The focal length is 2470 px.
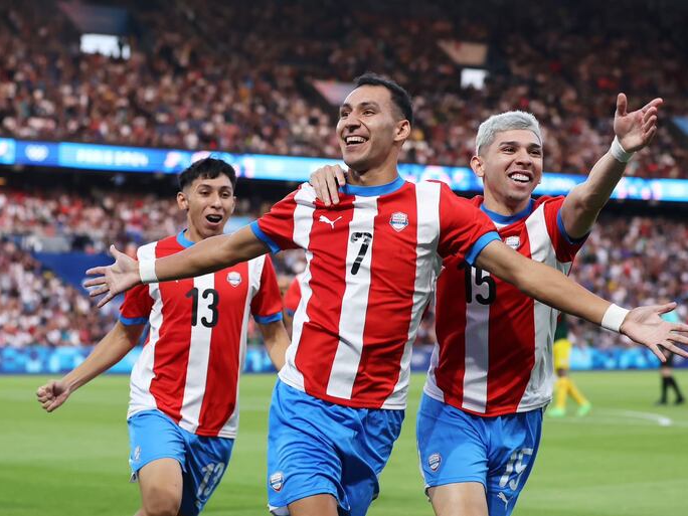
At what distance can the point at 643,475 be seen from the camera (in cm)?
2722

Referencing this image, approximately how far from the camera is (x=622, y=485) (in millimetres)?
25583

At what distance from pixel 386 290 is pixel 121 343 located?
4.50 meters

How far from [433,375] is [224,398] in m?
2.48

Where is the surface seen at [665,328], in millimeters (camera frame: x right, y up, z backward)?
(1291, -283, -9925)

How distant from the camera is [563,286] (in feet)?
35.0

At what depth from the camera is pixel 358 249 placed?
36.7 feet

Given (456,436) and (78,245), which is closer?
(456,436)

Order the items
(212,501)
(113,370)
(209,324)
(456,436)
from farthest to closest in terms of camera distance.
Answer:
1. (113,370)
2. (212,501)
3. (209,324)
4. (456,436)

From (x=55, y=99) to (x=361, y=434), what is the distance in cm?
6566

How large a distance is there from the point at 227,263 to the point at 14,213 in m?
62.3

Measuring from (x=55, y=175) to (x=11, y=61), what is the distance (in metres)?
3.83

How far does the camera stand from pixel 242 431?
36.4 metres

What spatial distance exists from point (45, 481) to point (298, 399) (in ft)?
48.5

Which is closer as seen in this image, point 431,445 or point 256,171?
point 431,445

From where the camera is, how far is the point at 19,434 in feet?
117

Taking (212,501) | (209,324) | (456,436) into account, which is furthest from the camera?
(212,501)

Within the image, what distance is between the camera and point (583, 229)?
11.8 metres

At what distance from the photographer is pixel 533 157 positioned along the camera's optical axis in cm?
1236

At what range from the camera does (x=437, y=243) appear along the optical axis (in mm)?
11280

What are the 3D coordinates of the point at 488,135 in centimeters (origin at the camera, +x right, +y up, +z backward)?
(73, 62, -1258)

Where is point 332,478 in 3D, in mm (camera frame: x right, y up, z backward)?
(-50, -960, -10774)

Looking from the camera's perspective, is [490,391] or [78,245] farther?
[78,245]
